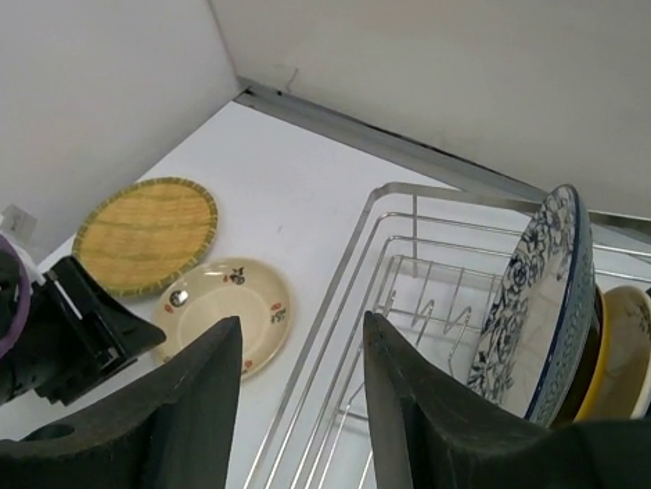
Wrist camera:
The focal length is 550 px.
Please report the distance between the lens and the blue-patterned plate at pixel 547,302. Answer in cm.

Approx. 35.6 cm.

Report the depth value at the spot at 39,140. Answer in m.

Approx. 0.639 m.

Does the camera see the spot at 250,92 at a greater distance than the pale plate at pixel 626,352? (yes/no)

Yes.

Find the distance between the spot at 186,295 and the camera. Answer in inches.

Approx. 22.9 in.

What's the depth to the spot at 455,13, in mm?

Approx. 521 mm.

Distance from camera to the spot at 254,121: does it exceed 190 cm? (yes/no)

No.

